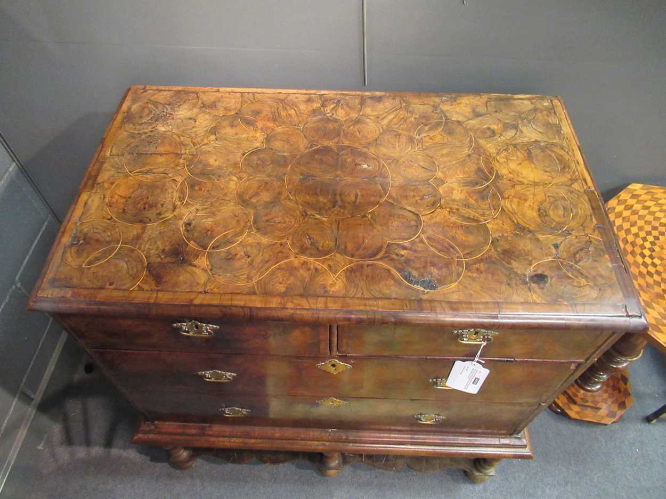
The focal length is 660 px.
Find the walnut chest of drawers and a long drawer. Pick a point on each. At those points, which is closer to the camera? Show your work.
Walnut chest of drawers: at (338, 268), depth ~ 101.0 cm
Long drawer: at (327, 376), depth ~ 112.8 cm
Comparison: 101.0 < 112.8
Closer: walnut chest of drawers
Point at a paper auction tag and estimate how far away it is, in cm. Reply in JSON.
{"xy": [466, 376], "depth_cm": 109.1}
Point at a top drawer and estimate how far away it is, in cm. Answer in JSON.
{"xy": [194, 341], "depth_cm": 106.6}
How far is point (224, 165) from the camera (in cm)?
113.7
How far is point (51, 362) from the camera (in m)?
1.545
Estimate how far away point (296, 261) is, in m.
1.017
